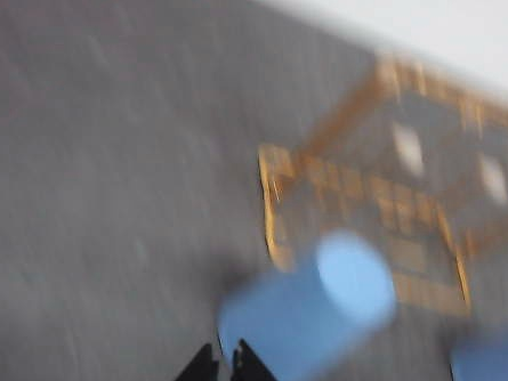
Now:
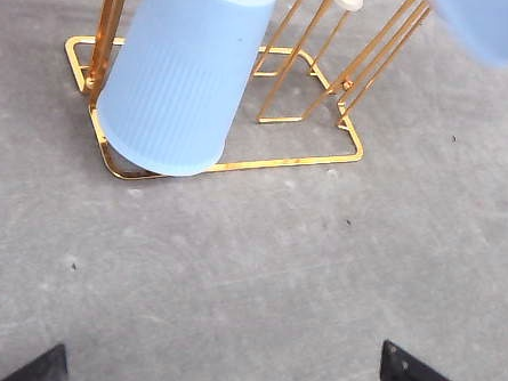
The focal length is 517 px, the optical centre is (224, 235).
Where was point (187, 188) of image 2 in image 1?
hidden
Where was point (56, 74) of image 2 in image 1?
[252, 183]
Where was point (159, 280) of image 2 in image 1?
hidden
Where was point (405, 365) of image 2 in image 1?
on the gripper
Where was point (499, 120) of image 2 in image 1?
out of view
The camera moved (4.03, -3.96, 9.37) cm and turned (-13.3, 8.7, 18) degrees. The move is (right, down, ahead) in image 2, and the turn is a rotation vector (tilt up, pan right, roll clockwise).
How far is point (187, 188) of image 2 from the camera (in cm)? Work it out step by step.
In image 1: hidden, so can't triangulate
Estimated depth ≈ 36.5 cm
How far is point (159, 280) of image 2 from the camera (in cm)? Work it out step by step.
In image 1: hidden, so can't triangulate
Estimated depth ≈ 32.0 cm
